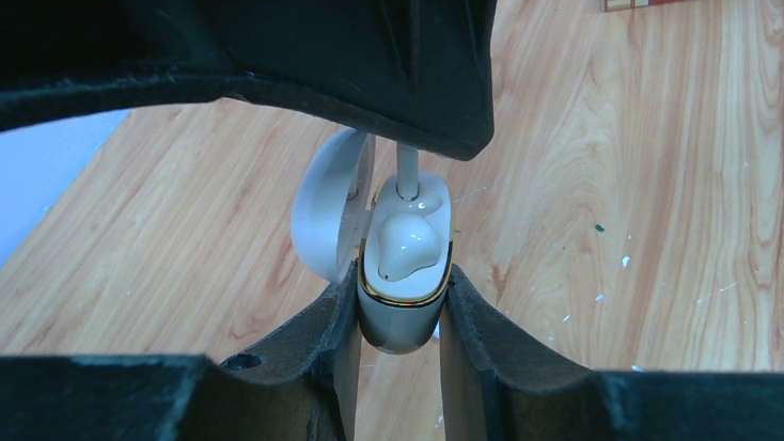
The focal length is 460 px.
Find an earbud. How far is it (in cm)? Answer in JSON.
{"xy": [407, 247], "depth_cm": 10.7}
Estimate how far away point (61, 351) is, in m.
0.37
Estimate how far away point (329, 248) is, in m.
0.10
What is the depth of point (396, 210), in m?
0.12
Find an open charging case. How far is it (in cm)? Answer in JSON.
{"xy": [402, 328], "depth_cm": 11.0}
